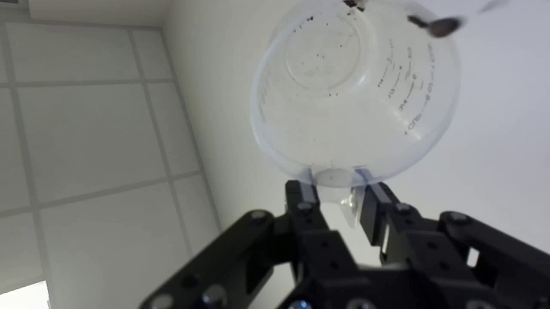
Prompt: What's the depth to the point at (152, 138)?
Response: ~43.3 in

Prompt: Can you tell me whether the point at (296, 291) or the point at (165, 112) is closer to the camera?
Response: The point at (296, 291)

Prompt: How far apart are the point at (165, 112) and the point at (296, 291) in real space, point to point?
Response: ~45.1 in

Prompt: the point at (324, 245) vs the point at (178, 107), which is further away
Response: The point at (178, 107)

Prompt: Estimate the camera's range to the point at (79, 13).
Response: ~40.7 in

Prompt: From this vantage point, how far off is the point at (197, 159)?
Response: ~45.6 in

